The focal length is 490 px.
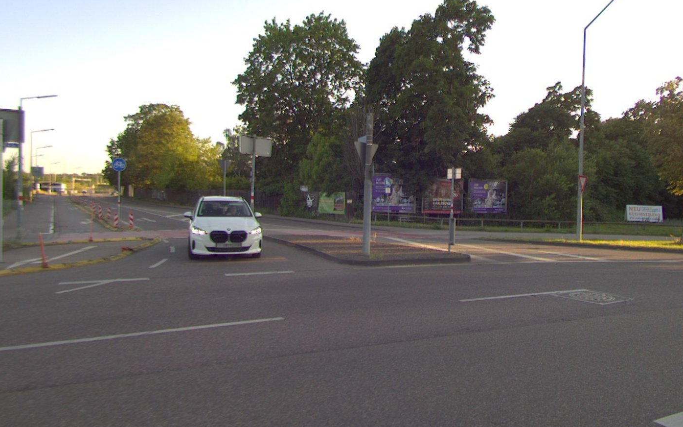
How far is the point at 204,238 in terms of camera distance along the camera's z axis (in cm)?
1219

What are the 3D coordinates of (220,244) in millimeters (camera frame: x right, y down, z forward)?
(-2939, 723, 12189)

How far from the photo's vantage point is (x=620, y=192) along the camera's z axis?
54.0 m

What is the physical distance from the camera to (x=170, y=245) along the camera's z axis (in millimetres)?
15653

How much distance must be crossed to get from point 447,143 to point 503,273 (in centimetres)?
2145

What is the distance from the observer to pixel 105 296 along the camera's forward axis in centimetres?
774

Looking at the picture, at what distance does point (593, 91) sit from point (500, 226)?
34.0m

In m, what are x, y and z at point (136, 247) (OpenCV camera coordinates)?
(-5.88, 0.92, 14.52)

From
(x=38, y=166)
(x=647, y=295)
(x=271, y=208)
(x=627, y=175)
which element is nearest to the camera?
(x=647, y=295)

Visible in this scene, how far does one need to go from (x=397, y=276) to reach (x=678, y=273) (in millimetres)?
6751

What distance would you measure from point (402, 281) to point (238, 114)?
4645 cm

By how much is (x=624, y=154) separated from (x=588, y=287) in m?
51.5

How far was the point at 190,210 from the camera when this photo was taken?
13493 mm

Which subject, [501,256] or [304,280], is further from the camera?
[501,256]

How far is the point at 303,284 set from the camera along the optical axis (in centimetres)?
889

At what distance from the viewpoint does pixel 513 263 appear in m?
12.5

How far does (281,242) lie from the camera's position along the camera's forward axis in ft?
55.1

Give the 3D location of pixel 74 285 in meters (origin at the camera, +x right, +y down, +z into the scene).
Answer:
(-4.61, 1.19, 8.80)

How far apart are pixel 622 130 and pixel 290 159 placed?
40815mm

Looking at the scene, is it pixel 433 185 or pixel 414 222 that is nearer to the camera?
pixel 414 222

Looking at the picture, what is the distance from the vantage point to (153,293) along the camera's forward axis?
26.3 feet

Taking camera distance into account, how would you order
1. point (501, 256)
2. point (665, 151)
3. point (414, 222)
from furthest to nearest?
point (414, 222)
point (665, 151)
point (501, 256)

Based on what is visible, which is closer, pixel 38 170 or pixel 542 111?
pixel 542 111
